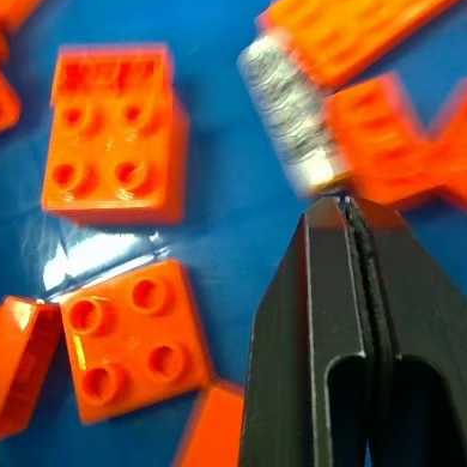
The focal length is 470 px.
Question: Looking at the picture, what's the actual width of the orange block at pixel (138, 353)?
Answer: Approximately 31 mm

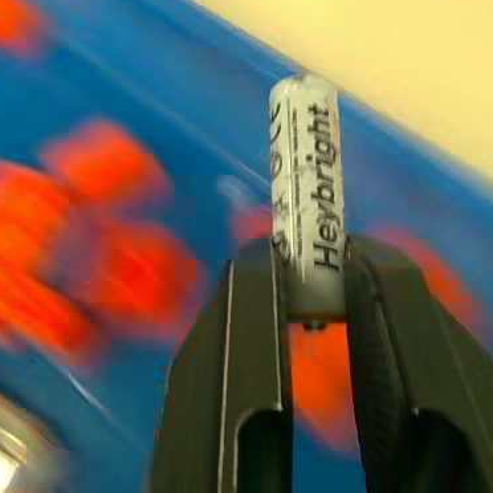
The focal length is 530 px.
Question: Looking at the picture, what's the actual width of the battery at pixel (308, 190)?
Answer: Approximately 13 mm

